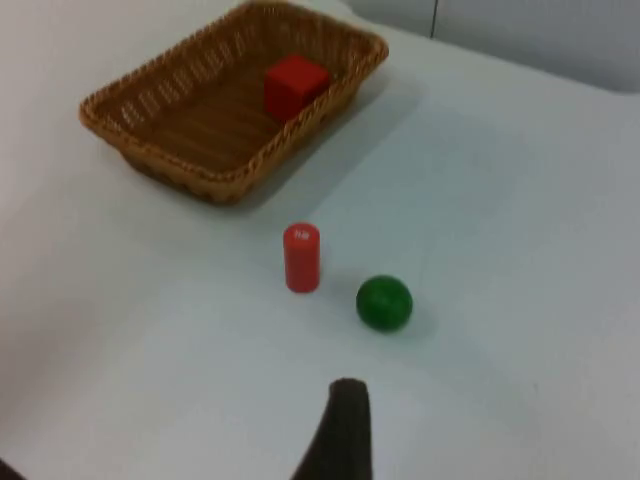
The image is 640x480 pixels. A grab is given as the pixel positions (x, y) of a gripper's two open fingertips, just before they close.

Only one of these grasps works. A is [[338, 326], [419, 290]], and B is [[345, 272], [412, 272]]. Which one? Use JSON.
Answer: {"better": "A", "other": "misses"}

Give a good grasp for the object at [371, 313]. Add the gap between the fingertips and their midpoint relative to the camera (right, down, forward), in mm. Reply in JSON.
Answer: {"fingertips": [[342, 308], [424, 320]], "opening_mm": 64, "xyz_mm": [50, 44, 474]}

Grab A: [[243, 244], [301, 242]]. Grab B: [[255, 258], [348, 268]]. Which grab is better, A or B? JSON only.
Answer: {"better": "B", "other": "finger_hits_object"}

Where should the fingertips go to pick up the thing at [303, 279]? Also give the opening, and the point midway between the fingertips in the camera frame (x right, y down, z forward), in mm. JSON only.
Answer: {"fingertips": [[270, 261], [333, 259]], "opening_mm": 50, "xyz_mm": [-14, 2, 483]}

